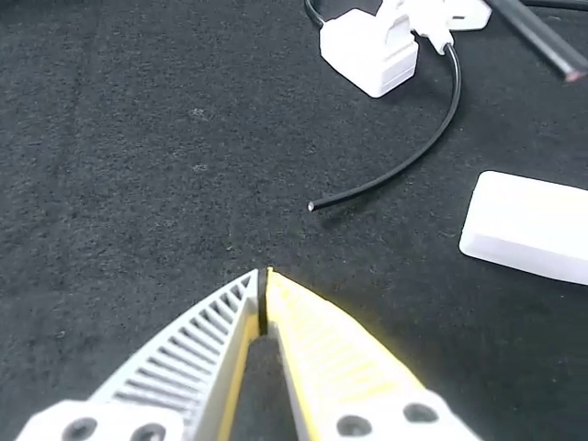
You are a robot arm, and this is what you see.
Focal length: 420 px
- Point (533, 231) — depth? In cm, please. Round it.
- ~14 centimeters
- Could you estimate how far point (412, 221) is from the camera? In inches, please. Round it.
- ~7 inches
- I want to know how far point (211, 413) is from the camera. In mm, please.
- ~83 millimeters
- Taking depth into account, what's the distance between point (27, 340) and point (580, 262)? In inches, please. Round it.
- ~8 inches
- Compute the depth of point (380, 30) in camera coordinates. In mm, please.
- ~191 millimeters
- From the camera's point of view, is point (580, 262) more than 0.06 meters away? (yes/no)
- yes
